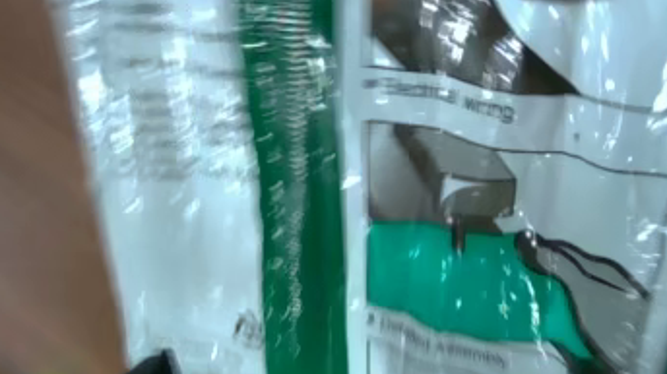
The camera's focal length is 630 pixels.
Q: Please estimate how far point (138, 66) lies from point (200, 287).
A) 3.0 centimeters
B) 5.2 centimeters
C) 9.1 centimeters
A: B
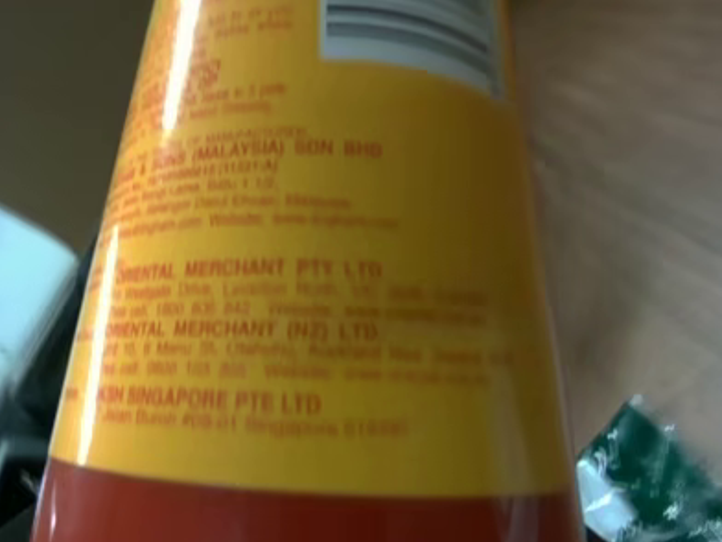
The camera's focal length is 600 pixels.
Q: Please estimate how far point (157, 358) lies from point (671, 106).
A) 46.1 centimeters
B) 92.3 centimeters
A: A
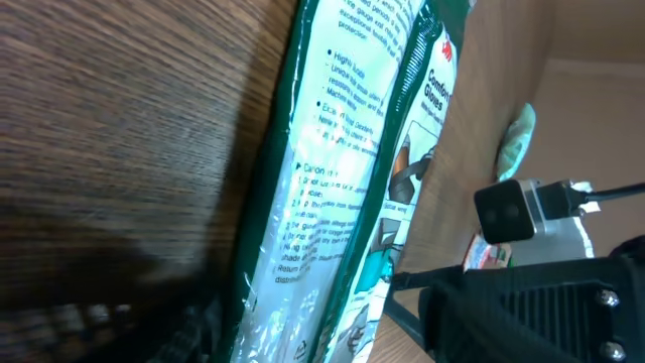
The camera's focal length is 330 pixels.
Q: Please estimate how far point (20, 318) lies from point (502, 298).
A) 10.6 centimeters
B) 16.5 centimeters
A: B
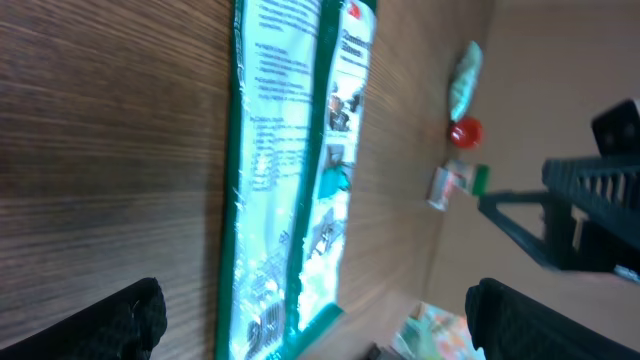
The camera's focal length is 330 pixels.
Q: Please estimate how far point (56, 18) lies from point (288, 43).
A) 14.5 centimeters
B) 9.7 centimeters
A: B
